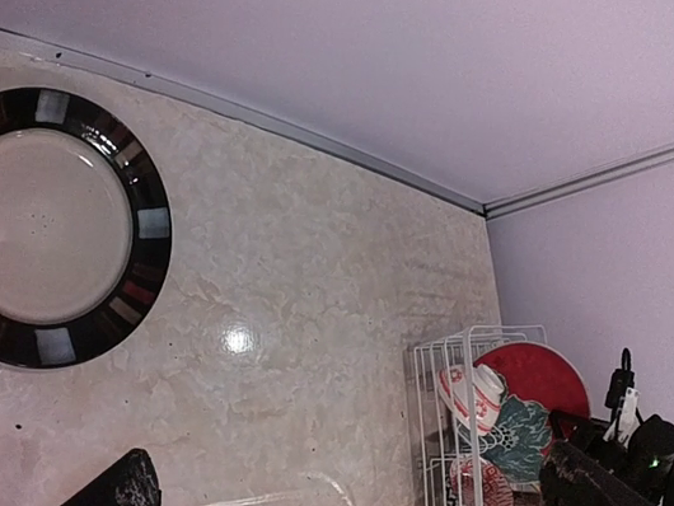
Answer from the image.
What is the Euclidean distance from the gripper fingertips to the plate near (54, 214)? Close to 12.6 in.
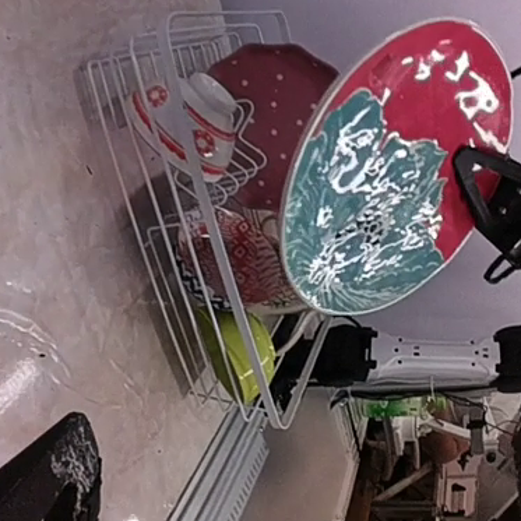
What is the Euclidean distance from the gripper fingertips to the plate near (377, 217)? Close to 9.7 in.
